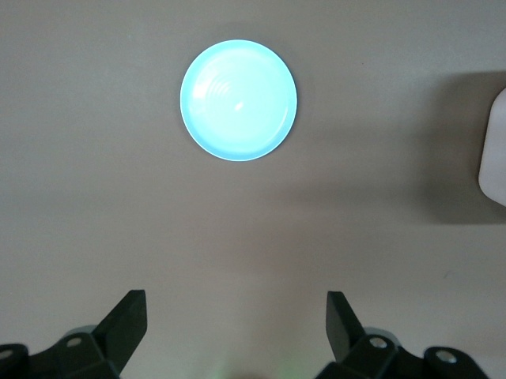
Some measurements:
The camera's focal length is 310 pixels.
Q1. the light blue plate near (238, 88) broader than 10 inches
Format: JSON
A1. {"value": false}

